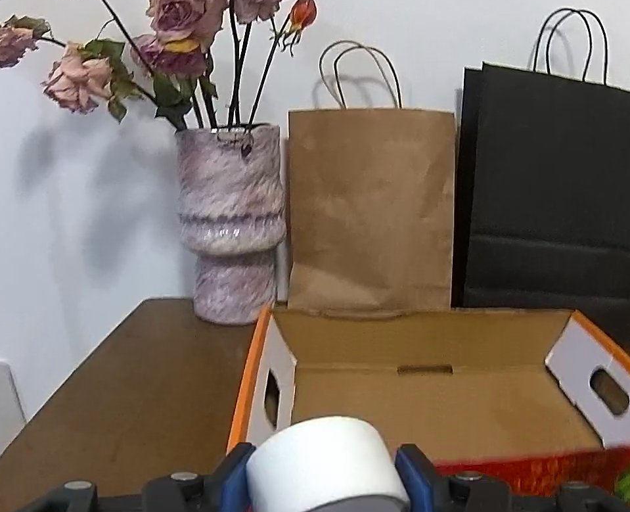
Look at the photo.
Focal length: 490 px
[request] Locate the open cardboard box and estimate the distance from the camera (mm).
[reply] <435, 401>, 437 mm
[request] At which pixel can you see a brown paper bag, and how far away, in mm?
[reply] <370, 210>, 596 mm
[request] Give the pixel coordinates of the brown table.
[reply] <122, 396>
